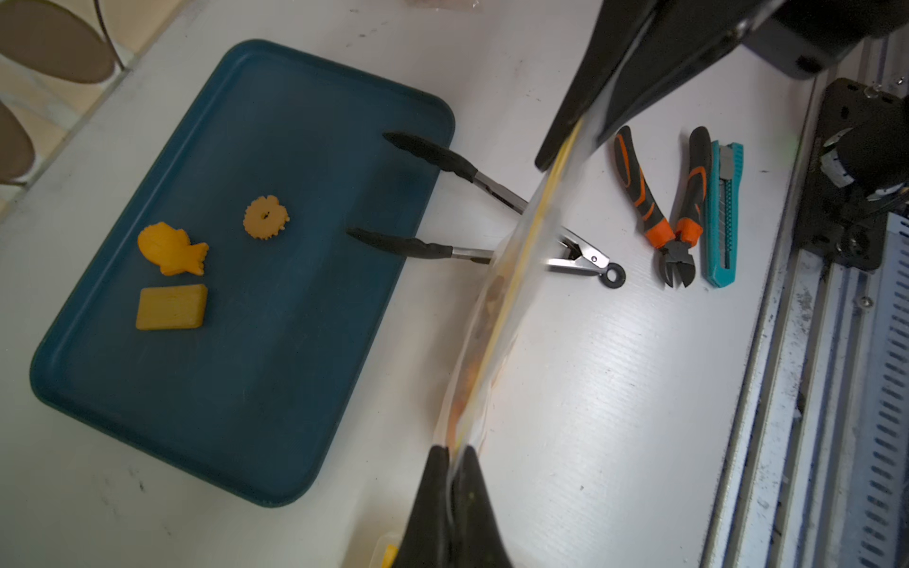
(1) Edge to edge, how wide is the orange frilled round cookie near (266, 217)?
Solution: 0.039 m.
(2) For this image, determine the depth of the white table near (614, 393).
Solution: 0.275 m.
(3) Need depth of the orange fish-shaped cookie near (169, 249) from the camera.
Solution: 0.287 m.
